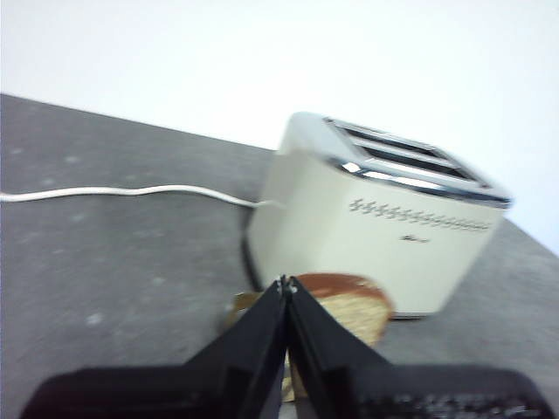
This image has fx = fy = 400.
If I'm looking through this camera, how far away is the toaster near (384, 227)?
Its depth is about 14.5 in.
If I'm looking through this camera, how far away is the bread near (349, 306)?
Its depth is about 9.6 in.
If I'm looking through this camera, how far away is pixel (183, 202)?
Its depth is about 21.2 in.
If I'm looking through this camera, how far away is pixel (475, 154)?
Its depth is about 36.1 in.
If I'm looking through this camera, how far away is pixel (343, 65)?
Its depth is about 31.4 in.
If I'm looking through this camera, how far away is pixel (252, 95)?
Its depth is about 31.0 in.
